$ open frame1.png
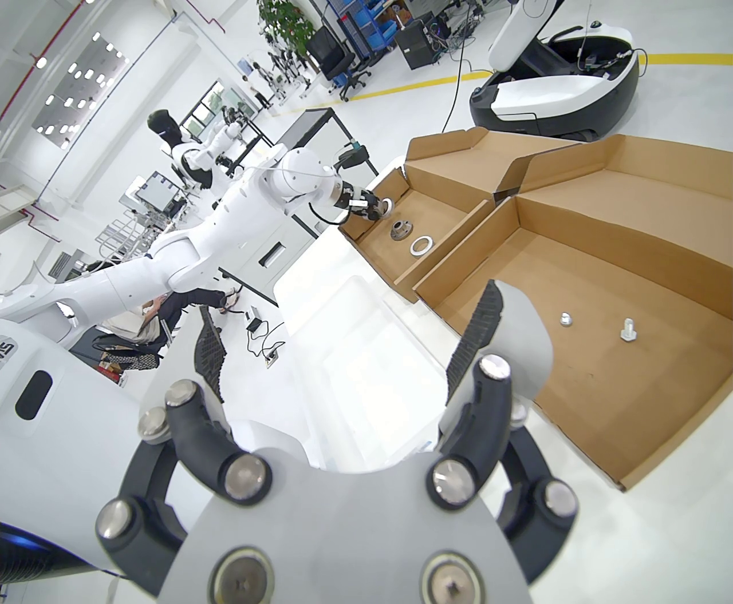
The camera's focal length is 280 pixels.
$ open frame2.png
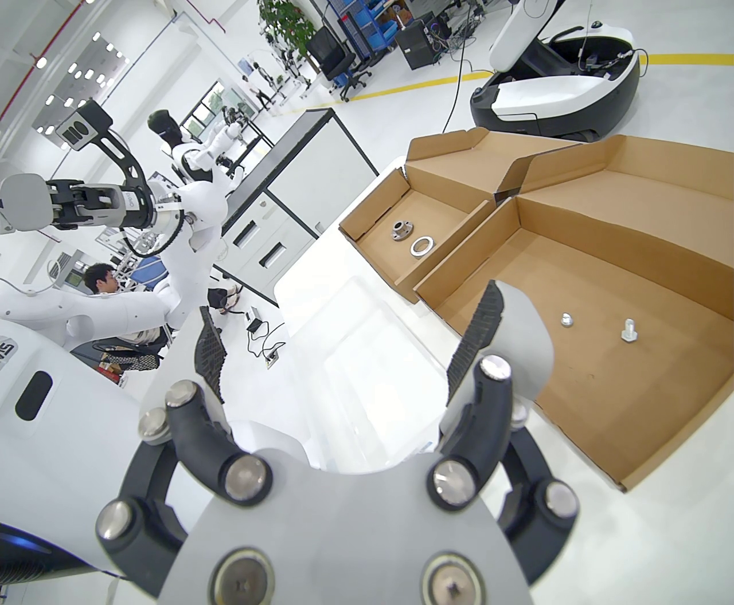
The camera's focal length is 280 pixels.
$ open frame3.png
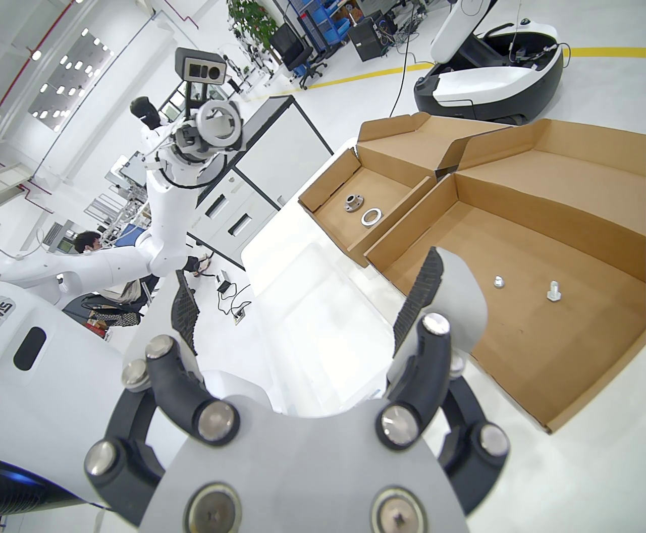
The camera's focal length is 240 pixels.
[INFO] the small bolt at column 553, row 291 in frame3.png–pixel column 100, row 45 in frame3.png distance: 7.4 m
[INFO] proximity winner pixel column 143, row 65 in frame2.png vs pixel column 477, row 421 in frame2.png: pixel column 477, row 421 in frame2.png
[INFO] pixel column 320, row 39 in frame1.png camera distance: 3.6 m
